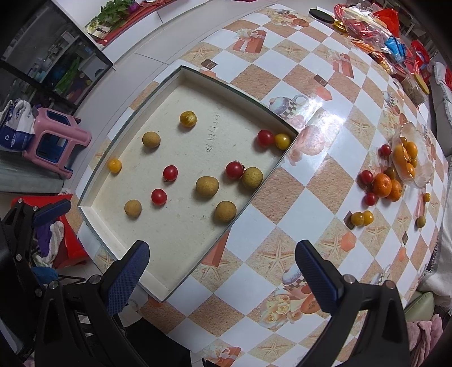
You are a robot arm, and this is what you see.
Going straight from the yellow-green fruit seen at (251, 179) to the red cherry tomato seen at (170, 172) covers 10 centimetres.
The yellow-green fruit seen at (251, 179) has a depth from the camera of 20 centimetres.
